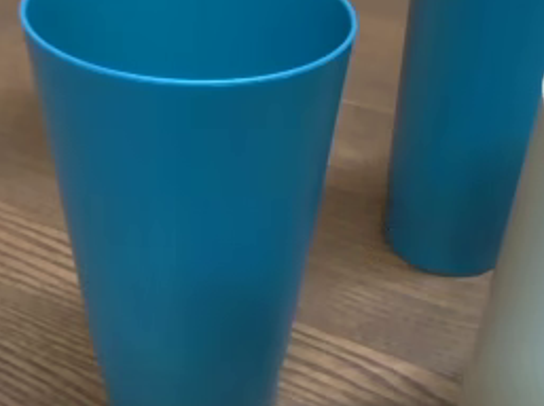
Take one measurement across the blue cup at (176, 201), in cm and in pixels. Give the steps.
Physical span ≈ 7.4 cm
Opposite edges: (69, 225), (325, 169)
Span in pixels = sqrt((325 - 69)^2 + (225 - 169)^2) = 262 px
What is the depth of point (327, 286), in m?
0.340
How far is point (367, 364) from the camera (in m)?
0.304
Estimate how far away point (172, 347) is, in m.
0.210
